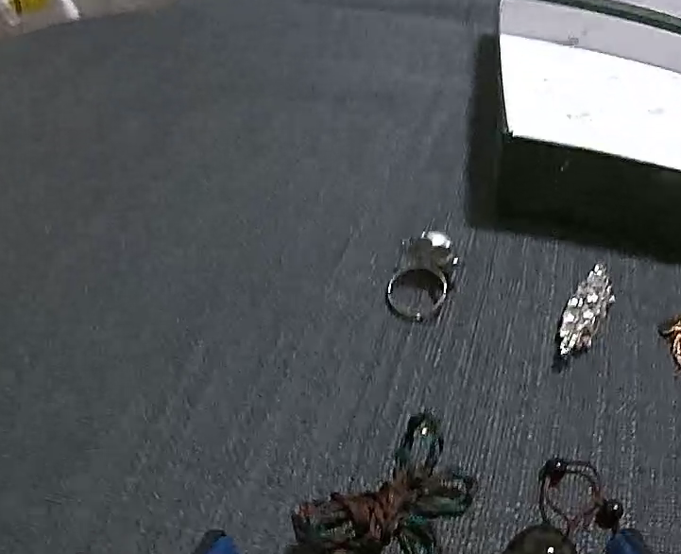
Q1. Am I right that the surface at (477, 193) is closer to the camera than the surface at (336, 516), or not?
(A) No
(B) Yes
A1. A

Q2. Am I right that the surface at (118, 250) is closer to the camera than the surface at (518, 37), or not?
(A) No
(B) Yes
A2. B

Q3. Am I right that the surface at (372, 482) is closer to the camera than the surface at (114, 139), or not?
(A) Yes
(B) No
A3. A

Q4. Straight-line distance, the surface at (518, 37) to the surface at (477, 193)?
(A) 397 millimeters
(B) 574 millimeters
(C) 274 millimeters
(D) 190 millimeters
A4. D

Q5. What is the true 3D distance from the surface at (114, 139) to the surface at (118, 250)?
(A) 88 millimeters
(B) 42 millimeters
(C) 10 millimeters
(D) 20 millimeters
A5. A

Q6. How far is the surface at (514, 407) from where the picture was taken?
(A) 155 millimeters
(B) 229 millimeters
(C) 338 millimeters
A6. A

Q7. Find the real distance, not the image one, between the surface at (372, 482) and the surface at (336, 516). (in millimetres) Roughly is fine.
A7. 17 millimeters

